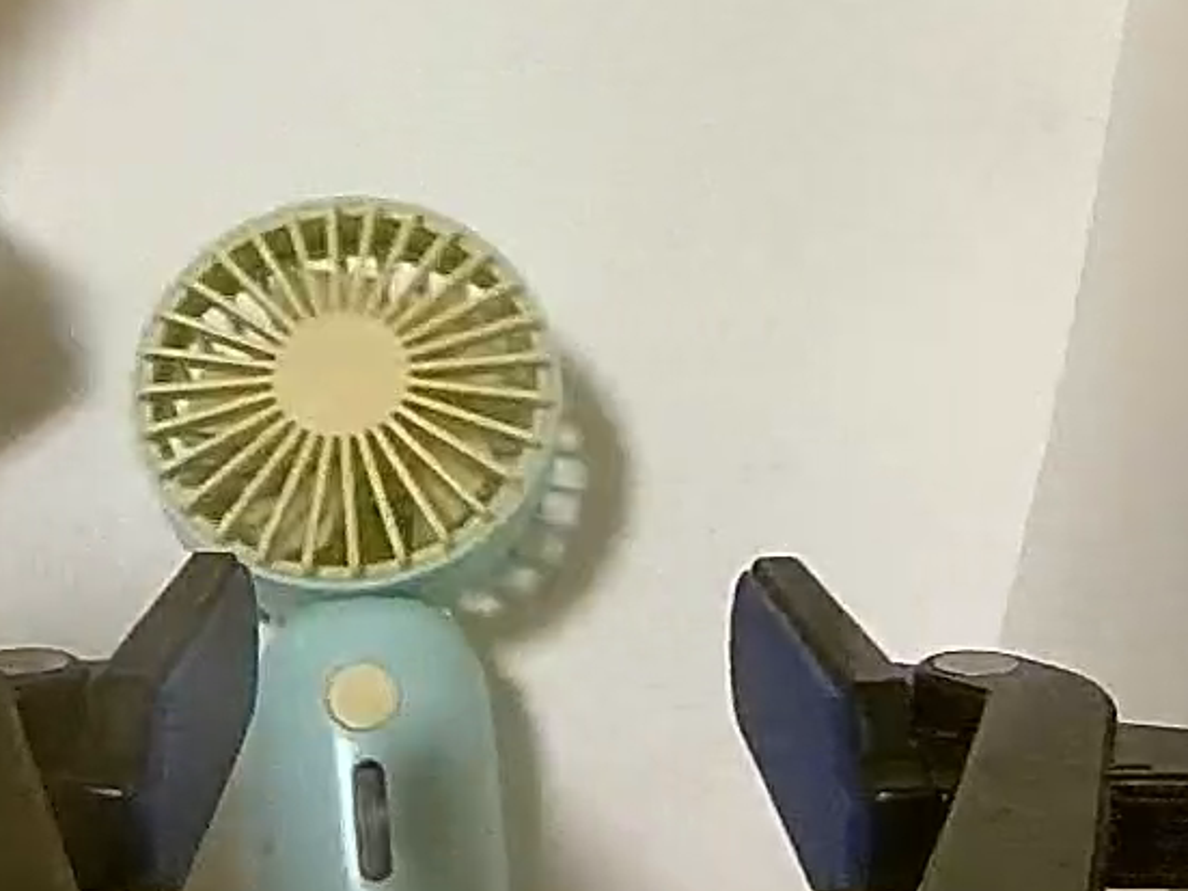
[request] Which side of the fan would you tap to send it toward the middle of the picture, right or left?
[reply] left
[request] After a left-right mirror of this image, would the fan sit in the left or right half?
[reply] right
